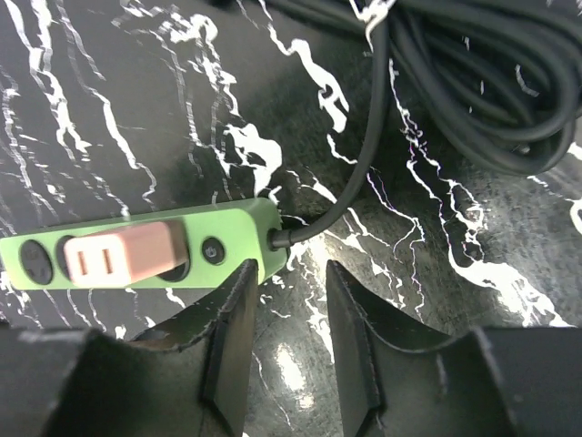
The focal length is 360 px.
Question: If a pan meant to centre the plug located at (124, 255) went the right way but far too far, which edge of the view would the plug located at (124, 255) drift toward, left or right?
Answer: right

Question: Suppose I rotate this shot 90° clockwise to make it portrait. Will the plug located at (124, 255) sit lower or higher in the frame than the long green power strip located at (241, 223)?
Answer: higher

